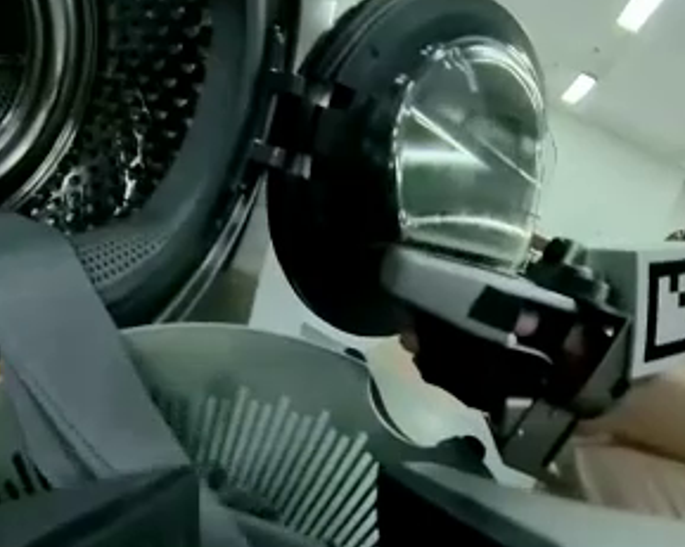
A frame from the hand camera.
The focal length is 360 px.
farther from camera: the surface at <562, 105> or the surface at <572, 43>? The surface at <562, 105>.
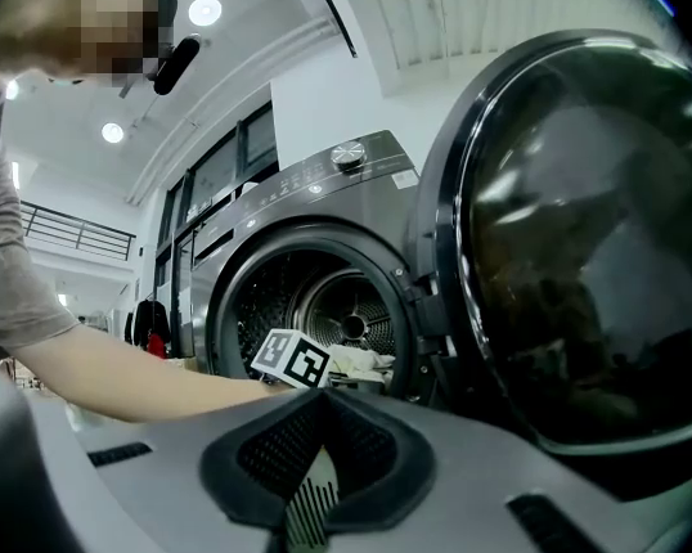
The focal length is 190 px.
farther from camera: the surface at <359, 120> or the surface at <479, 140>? The surface at <359, 120>.
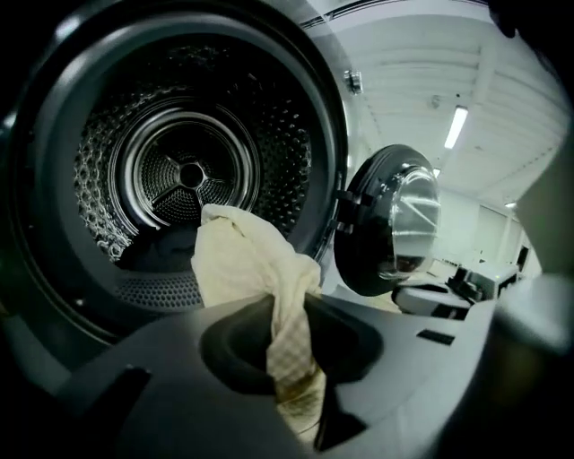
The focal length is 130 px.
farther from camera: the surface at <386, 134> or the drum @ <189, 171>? The surface at <386, 134>.
